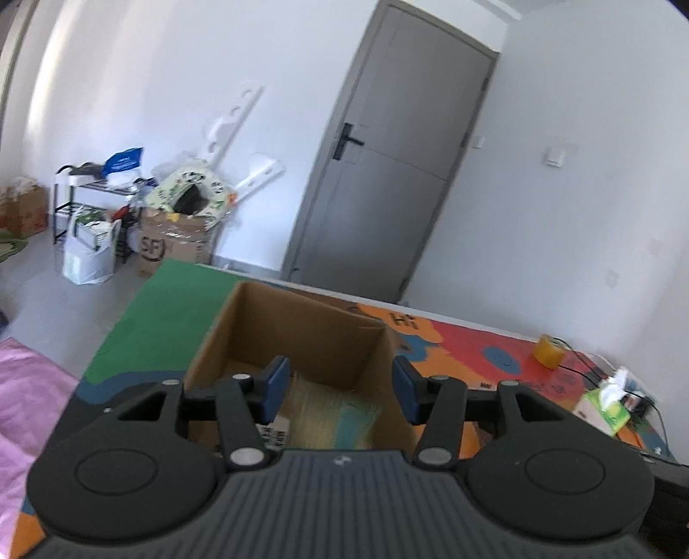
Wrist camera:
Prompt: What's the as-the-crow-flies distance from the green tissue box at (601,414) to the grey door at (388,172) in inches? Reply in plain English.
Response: ~68.8 inches

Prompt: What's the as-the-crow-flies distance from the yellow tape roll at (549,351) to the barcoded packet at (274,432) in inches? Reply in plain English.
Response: ~24.9 inches

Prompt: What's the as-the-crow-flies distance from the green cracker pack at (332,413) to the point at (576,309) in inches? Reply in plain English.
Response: ~41.2 inches

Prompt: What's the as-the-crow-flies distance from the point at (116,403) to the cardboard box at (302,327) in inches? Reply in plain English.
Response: ~7.8 inches

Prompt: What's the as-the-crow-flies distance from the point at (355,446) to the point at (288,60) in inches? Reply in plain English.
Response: ~73.2 inches

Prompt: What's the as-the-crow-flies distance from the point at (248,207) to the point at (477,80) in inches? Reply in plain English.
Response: ~66.1 inches

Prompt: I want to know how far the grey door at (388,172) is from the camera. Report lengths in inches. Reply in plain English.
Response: Roughly 73.0 inches from the viewpoint.

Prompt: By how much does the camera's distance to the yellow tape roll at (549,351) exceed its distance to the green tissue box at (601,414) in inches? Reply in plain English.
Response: It's 9.1 inches farther away.

